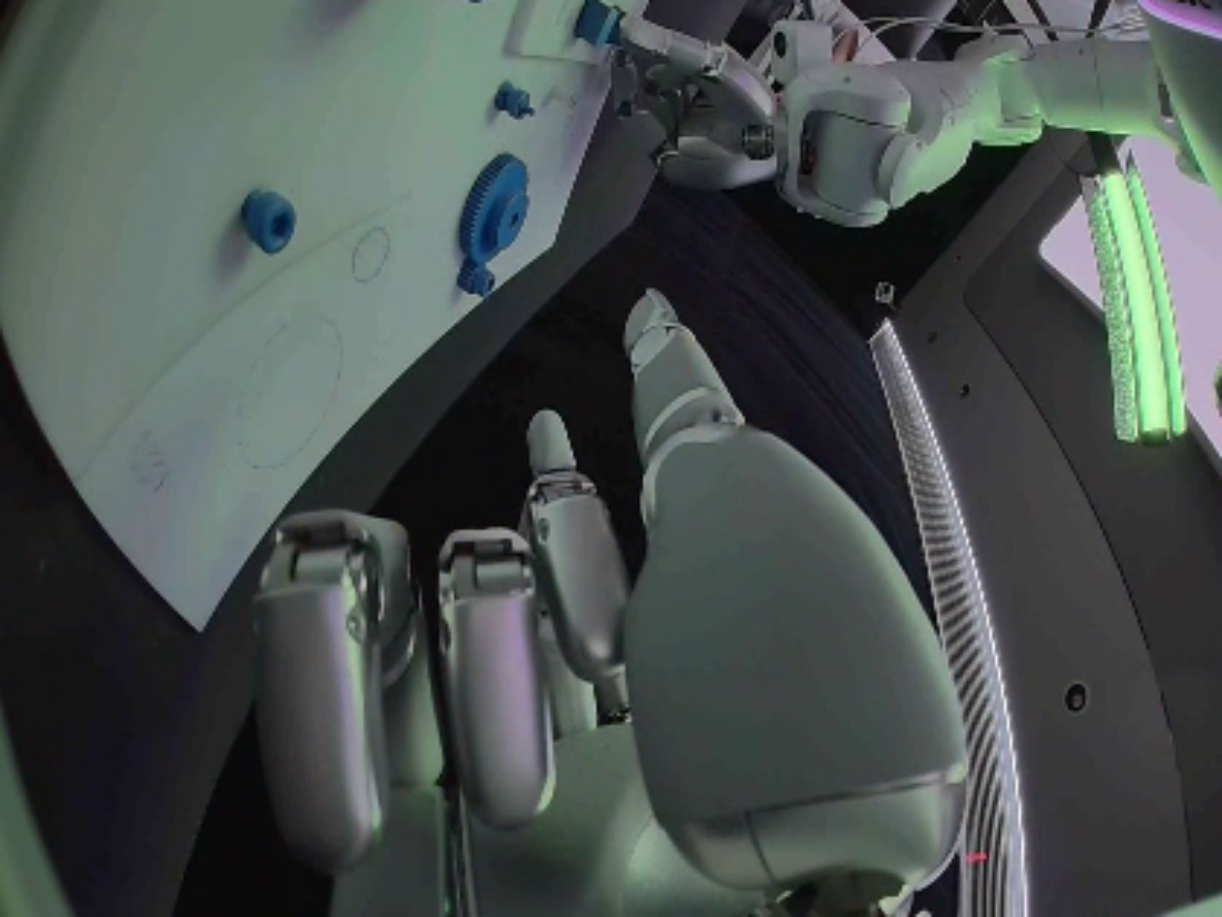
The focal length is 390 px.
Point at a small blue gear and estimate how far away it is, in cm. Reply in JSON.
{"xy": [496, 208], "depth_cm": 20.8}
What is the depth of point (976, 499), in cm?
145.4
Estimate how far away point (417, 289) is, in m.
0.196
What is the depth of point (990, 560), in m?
1.290
